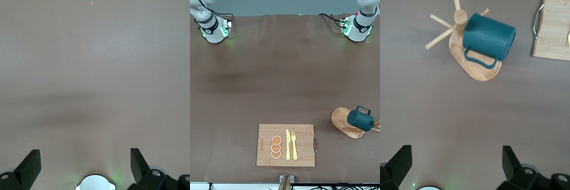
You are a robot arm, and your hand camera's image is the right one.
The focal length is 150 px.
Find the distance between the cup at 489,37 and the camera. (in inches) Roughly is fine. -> 12 in.
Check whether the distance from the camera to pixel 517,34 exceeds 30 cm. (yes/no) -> Yes.
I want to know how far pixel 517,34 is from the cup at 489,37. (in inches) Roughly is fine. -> 12 in.
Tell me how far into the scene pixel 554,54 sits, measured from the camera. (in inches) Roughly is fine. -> 23 in.
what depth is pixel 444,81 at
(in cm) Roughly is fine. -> 58 cm.
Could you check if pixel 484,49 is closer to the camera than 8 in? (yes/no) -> No.
